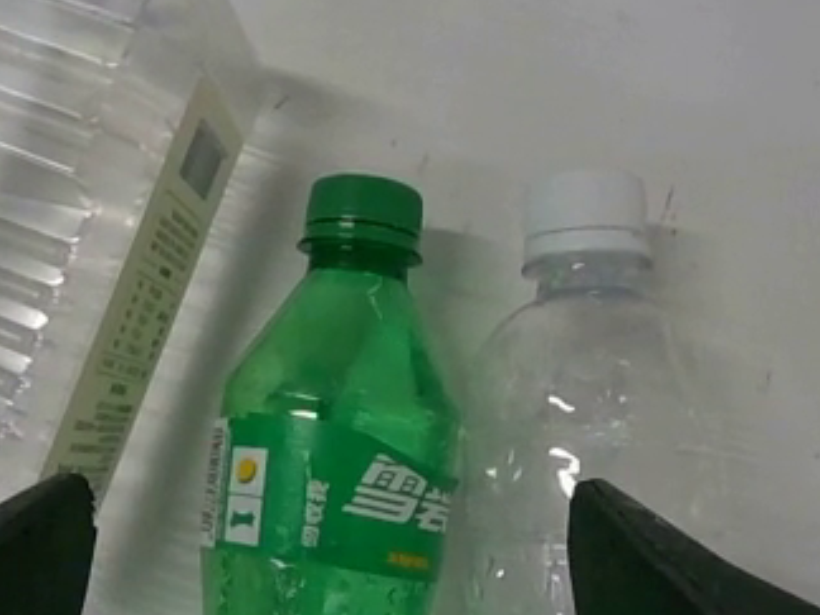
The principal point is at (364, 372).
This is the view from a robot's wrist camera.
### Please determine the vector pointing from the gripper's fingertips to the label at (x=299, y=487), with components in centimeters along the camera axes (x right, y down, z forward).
[-0.9, 0.7, 7.5]

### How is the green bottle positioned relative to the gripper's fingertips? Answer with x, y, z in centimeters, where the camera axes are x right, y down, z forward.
[0.0, -0.6, 7.7]

